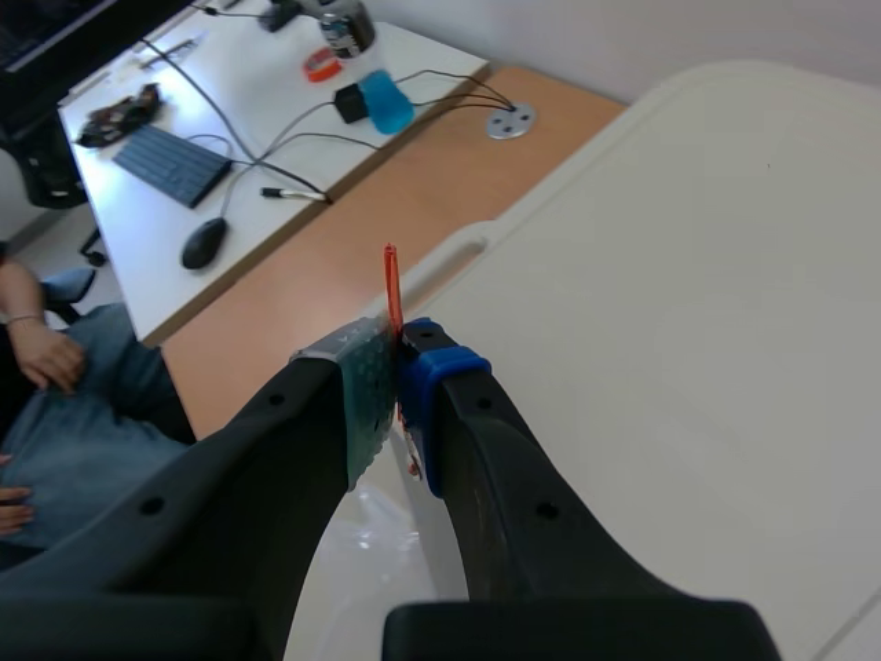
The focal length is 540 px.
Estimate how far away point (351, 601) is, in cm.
27.3
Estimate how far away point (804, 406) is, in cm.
25.1
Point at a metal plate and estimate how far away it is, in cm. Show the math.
Position in the image: (505, 124)
Edges: (488, 131), (534, 113)
Span in the image = √((534 − 488)² + (131 − 113)²) = 49 px
Real span ≈ 7.1 cm
Distance from the camera = focal length × real span / span in the image = 540 × 7.1 / 49 = 78.2 cm
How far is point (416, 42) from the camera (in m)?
1.000
